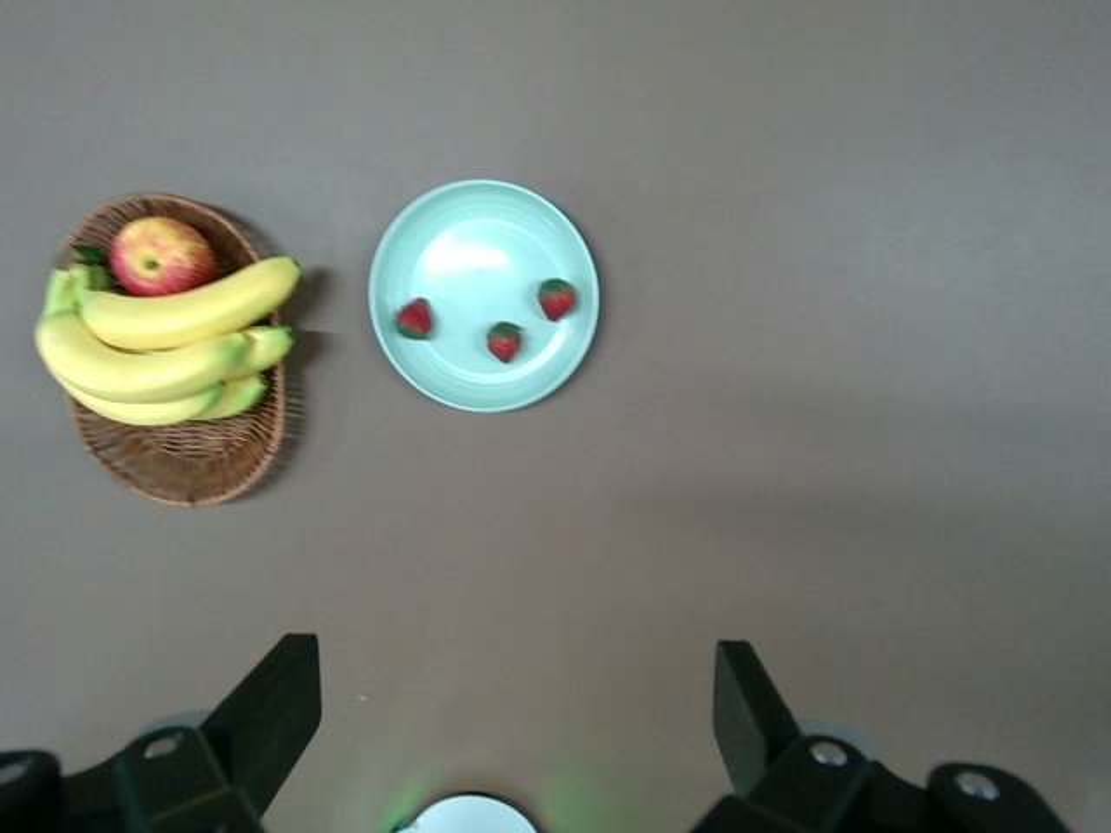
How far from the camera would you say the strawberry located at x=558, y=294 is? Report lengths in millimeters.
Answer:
572 mm
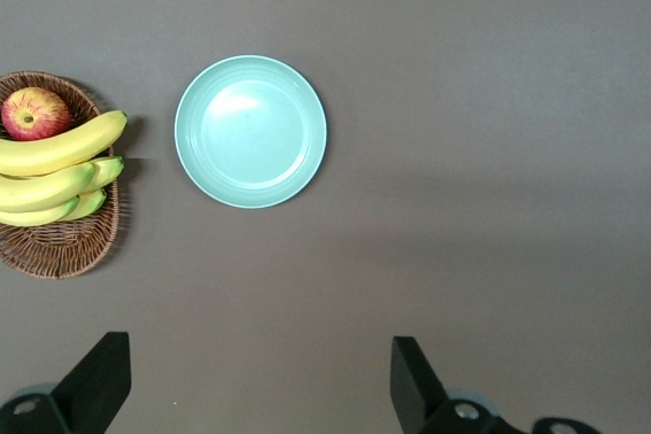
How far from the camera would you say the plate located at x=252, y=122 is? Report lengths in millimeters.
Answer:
594 mm
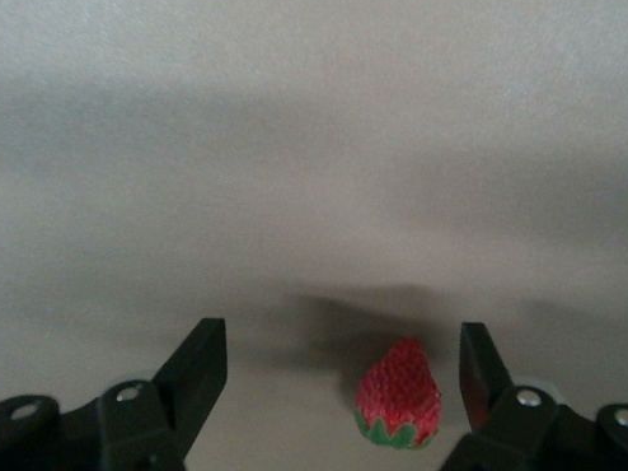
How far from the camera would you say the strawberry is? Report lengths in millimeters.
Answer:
164 mm
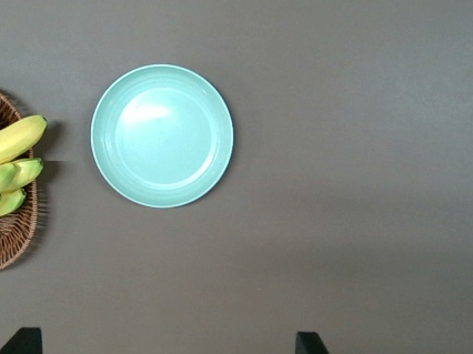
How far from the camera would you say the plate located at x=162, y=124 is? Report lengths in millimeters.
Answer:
613 mm
